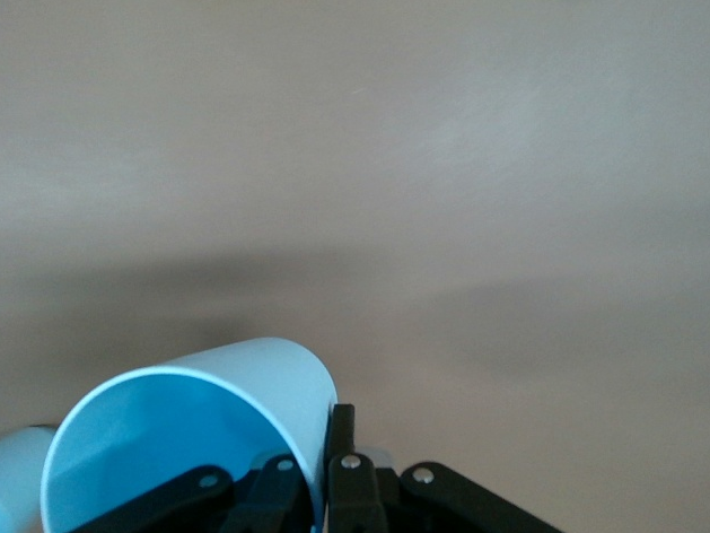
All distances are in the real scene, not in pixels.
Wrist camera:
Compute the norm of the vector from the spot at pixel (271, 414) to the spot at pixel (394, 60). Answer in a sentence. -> The straight-line distance between the spot at pixel (271, 414) and the spot at pixel (394, 60) is 10.8 inches.
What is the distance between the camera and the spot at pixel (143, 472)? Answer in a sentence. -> Seen from the camera, the spot at pixel (143, 472) lies at a depth of 6.1 inches.
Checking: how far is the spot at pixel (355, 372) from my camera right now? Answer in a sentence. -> The distance from the camera to the spot at pixel (355, 372) is 13.5 inches.
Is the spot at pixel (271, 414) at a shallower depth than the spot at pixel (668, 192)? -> Yep.
